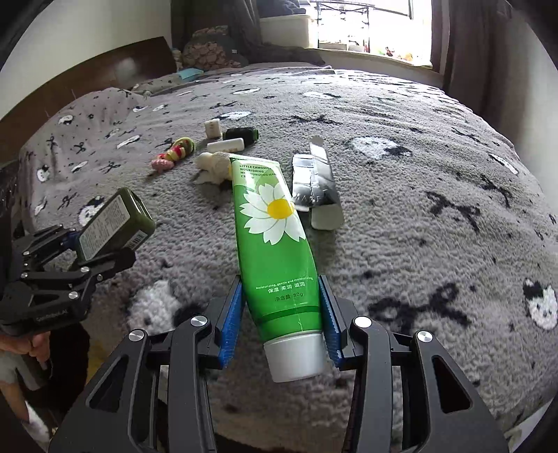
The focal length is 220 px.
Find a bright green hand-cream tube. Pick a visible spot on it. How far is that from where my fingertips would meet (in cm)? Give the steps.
Where the fingertips would meet: pixel (280, 288), depth ≈ 12.9 cm
Bright green hand-cream tube: pixel (276, 227), depth ≈ 13.1 cm
Forward = object depth - fingertip depth = 13.1 - 12.9 = 0.2 cm
Right of the fingertips ≈ -0.3 cm
Down from the fingertips ≈ -3.8 cm
Total distance = √(forward² + right² + down²) = √(0.2² + (-0.3)² + (-3.8)²) = 3.8 cm
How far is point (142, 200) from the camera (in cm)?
24.0
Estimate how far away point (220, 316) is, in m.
0.081
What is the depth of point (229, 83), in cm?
73.7
